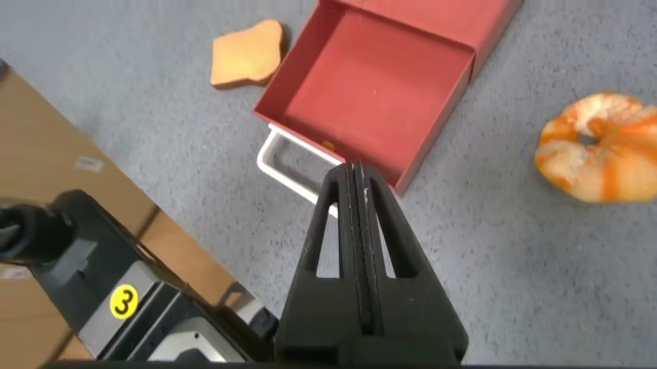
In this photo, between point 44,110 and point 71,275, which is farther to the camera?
point 44,110

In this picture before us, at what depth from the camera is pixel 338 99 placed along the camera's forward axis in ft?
1.412

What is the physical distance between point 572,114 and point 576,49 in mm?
85

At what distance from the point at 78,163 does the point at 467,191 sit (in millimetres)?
1176

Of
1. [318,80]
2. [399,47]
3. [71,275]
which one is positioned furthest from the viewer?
[71,275]

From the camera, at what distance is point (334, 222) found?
399 millimetres

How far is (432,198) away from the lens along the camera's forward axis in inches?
14.63

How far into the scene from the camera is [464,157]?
370 mm

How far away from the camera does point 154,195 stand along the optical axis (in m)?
0.495

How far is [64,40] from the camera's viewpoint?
65.4 centimetres

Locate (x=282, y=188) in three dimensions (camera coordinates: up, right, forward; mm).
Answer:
(0, -56, 432)

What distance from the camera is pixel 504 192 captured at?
35.0 cm

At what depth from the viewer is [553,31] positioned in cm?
37.0

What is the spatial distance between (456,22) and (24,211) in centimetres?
63.8

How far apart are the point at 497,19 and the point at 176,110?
44.9cm

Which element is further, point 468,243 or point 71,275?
point 71,275

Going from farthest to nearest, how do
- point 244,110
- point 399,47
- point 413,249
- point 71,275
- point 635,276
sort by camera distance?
point 71,275 → point 244,110 → point 399,47 → point 635,276 → point 413,249

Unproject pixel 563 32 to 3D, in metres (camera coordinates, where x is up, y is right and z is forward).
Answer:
(0.174, 0.264, 0.367)

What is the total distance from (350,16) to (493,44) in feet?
0.613

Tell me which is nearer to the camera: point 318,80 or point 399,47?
point 399,47

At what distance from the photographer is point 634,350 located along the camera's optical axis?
0.952 feet

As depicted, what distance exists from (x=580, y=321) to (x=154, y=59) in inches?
26.62

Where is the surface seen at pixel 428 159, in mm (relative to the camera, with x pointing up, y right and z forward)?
(33, 118, 382)
